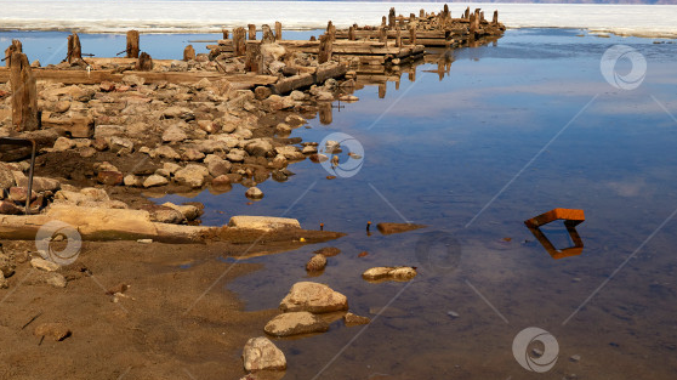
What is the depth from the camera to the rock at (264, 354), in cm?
600.0
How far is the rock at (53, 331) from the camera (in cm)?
619.5
